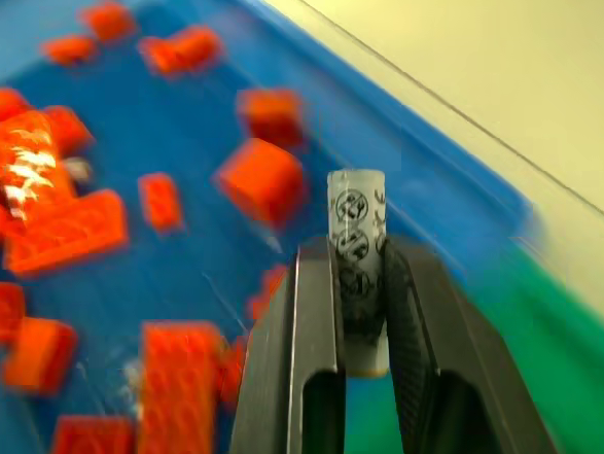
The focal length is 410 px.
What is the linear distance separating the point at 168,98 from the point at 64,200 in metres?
0.095

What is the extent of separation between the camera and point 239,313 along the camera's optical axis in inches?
7.67

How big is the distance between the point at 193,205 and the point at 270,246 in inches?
2.05

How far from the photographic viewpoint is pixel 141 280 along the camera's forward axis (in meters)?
0.208

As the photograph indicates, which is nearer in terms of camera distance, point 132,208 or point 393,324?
point 393,324

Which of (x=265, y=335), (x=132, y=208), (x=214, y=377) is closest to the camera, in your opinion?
(x=265, y=335)

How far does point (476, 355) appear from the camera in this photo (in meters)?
0.061

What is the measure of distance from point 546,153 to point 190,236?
207 millimetres

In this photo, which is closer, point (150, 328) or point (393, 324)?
point (393, 324)

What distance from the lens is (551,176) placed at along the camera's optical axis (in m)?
0.225

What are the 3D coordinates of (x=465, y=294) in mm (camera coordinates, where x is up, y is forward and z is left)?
(-12, 71, -28)

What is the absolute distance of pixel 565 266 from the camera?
0.196 meters

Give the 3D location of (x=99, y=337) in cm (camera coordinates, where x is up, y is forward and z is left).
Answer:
(-5.3, 19.5, 9.8)

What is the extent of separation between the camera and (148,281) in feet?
0.680

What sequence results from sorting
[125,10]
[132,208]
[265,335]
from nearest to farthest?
[265,335], [132,208], [125,10]

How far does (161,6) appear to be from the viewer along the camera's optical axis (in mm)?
308

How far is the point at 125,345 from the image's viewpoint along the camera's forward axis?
7.59 inches

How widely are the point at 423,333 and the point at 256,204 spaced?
0.466 ft

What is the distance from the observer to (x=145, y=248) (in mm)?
216

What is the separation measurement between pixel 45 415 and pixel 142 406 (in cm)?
5.1

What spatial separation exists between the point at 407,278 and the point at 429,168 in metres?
0.150

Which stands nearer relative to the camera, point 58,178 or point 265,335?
point 265,335

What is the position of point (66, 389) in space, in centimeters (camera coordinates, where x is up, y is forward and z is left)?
(-7.5, 18.4, 10.8)
